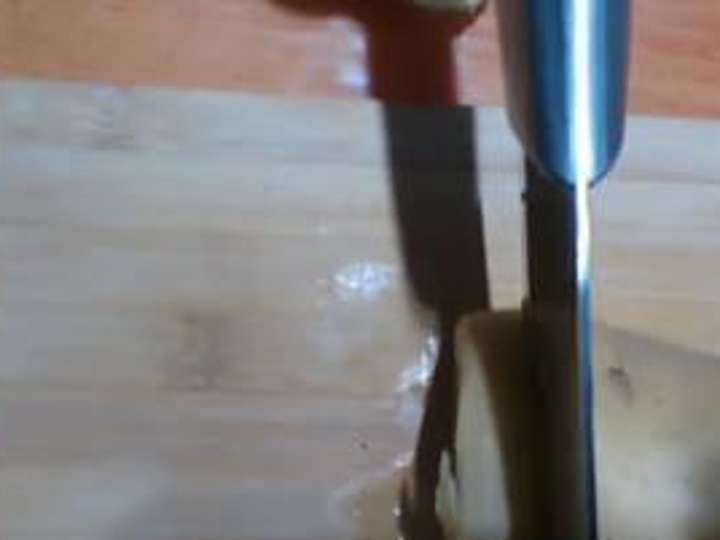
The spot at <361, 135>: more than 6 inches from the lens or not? Yes.
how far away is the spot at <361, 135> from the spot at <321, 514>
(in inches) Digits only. 3.7
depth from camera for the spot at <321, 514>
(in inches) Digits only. 11.4
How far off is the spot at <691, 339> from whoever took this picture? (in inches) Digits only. 11.9
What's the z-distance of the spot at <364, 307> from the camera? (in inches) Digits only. 11.7
